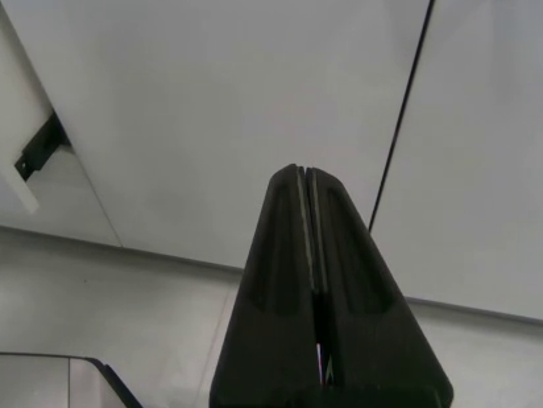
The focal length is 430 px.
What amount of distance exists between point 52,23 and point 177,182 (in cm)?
24.4

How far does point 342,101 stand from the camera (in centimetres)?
43.1

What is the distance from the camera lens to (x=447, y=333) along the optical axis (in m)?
0.768

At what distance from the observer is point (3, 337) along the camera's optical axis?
2.425 ft

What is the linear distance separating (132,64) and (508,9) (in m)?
0.349

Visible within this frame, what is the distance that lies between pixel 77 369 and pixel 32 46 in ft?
1.182

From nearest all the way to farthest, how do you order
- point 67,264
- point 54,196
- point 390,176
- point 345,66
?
point 345,66 < point 390,176 < point 54,196 < point 67,264

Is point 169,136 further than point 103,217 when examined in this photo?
No

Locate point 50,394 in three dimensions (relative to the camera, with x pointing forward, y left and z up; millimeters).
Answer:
(484, 246, -211)

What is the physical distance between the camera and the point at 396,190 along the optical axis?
1.742 ft

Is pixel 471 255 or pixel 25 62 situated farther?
pixel 471 255

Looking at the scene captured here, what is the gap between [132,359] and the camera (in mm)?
724

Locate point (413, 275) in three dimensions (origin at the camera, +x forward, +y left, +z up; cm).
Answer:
(68.6, -22.4, -11.2)

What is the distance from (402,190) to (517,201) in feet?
0.437

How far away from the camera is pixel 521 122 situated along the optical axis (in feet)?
1.381

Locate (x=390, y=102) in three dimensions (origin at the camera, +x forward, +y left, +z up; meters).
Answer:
(0.423, -0.118, 0.100)

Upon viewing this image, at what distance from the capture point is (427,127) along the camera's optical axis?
44.6 centimetres

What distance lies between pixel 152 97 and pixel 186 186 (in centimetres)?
15.5

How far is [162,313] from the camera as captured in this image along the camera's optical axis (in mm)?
771

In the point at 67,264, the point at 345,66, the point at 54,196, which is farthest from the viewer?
the point at 67,264

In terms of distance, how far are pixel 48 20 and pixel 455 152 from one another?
43.9 centimetres

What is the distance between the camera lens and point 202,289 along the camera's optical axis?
31.29 inches
